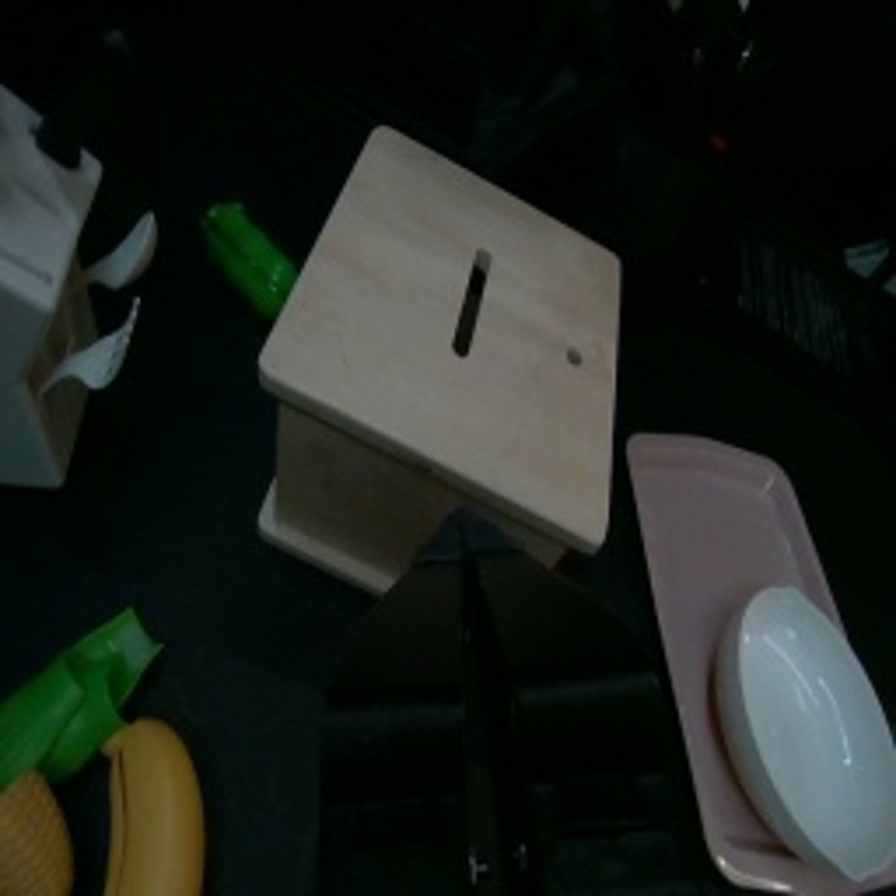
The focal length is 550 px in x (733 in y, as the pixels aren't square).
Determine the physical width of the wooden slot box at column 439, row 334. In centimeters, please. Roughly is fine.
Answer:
15 centimeters wide.
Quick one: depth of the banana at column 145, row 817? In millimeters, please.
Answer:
The banana at column 145, row 817 sits about 210 millimeters away.
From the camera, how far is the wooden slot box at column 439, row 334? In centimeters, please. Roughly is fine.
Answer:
It's 25 centimeters away.
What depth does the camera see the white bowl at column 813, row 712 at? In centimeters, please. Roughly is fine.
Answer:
The depth is 32 centimeters.
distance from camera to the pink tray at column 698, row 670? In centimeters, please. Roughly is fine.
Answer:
33 centimeters from the camera.
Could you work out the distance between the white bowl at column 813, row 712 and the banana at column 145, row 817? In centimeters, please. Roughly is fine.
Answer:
Looks like 35 centimeters.
